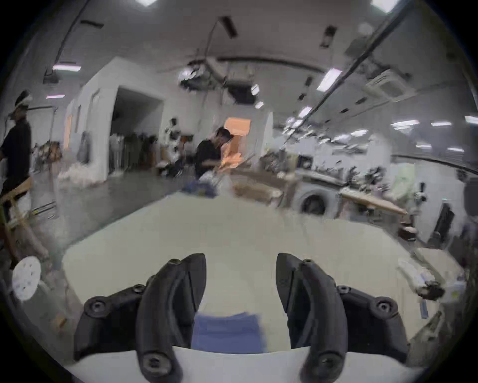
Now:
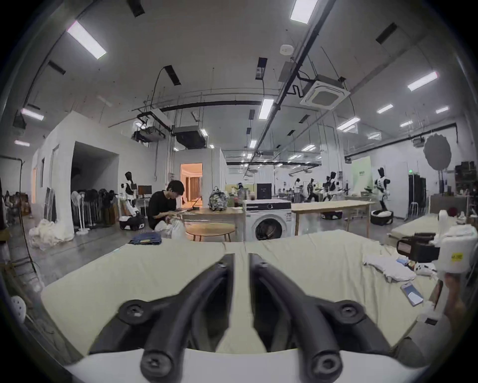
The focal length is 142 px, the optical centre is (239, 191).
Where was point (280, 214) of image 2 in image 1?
[329, 193]
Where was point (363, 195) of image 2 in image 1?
[398, 201]
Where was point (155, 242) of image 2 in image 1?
[211, 195]
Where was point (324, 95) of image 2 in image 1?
[390, 85]
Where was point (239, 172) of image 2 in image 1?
[281, 137]
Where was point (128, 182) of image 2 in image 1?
[172, 129]
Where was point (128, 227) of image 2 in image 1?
[164, 173]
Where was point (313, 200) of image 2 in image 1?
[349, 187]
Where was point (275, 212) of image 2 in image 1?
[325, 190]
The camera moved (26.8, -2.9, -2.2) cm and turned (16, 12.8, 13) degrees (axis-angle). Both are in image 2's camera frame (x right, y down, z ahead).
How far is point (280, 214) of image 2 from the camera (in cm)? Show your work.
Match in image 1: (329, 193)
Lens distortion: too large to triangulate
Estimated depth ≈ 172.1 cm
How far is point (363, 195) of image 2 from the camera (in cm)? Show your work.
Match in image 1: (398, 201)
Lens distortion: too large to triangulate
Estimated depth ≈ 366.9 cm
